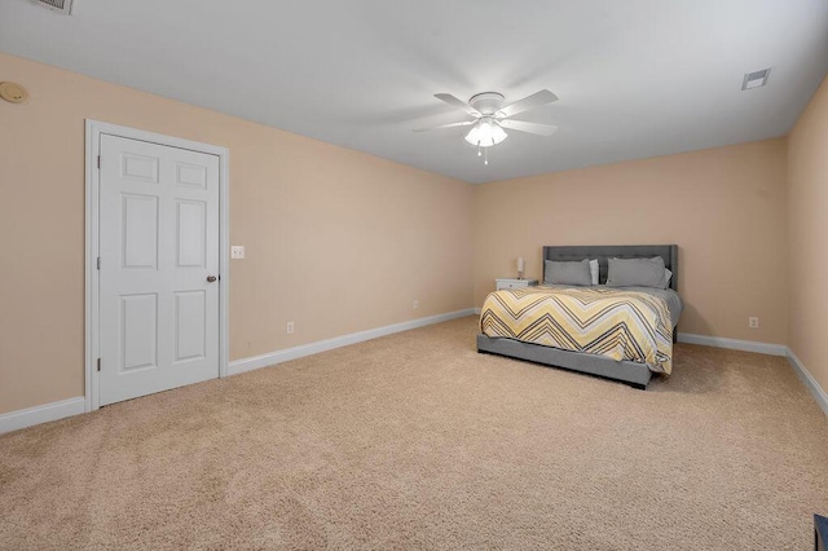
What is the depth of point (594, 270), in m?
4.89
